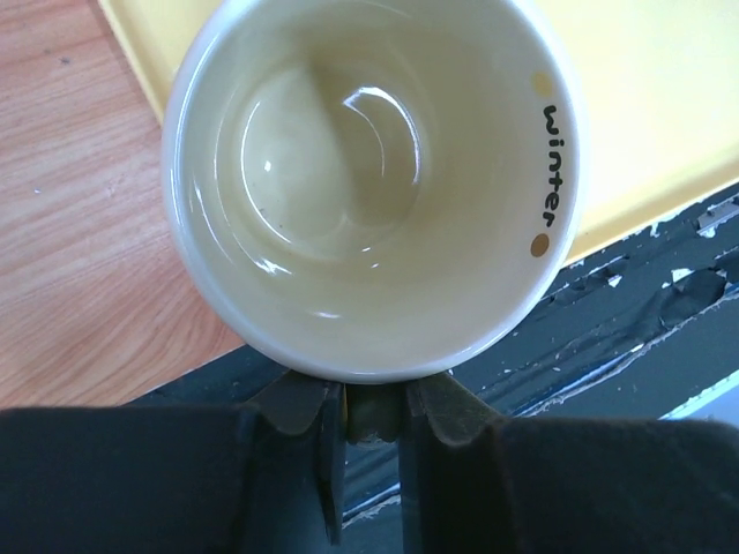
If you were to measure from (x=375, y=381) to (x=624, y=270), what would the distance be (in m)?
0.188

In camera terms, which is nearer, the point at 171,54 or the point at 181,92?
the point at 181,92

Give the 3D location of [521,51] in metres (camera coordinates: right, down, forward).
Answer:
(0.030, -0.048, 0.093)

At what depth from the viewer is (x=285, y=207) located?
0.145 meters

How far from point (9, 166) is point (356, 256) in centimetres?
11.8

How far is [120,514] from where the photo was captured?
0.030m

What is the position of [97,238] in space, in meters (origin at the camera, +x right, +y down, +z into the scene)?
(-0.099, -0.015, 0.159)

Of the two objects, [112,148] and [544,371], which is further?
[544,371]

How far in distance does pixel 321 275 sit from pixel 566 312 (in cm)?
14.6

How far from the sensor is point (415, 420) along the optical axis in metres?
0.075

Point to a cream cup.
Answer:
[370, 173]

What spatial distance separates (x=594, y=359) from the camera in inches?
9.34

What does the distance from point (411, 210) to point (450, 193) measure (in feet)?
0.059

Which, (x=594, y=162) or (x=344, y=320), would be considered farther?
(x=594, y=162)

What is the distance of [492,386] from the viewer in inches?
8.81

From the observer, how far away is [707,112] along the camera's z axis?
0.711 ft

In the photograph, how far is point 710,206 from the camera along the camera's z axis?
0.236 metres

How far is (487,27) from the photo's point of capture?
0.093 metres
